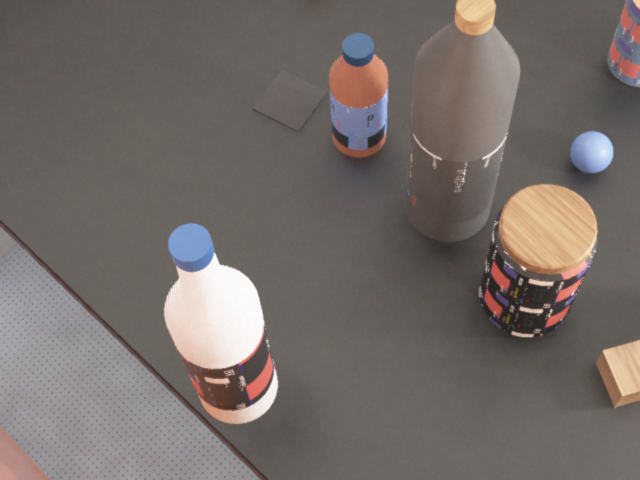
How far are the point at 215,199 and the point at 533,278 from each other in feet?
1.191

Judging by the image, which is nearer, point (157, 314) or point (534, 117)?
point (157, 314)

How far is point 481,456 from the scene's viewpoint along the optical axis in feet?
3.091

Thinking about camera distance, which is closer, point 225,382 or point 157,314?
point 225,382

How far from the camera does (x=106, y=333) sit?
1895mm

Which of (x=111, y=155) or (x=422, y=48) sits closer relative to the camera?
(x=422, y=48)

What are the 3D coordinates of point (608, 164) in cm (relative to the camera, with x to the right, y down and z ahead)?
(29.6, -7.8, 105.4)

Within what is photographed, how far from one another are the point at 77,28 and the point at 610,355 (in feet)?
2.283

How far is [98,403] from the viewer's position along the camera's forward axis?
1833mm

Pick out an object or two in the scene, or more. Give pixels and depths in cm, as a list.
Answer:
- bottle (358,98): 99.9 cm

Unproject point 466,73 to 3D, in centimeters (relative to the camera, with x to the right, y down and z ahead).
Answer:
(11.7, -13.3, 81.8)

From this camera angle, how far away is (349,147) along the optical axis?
3.545ft

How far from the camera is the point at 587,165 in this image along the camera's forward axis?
1.047m

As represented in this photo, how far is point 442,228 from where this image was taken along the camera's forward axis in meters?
1.020

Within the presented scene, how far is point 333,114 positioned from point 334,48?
141 mm

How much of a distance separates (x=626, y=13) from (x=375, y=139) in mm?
286

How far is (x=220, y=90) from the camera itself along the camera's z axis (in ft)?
3.745

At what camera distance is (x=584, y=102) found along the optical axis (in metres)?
1.114
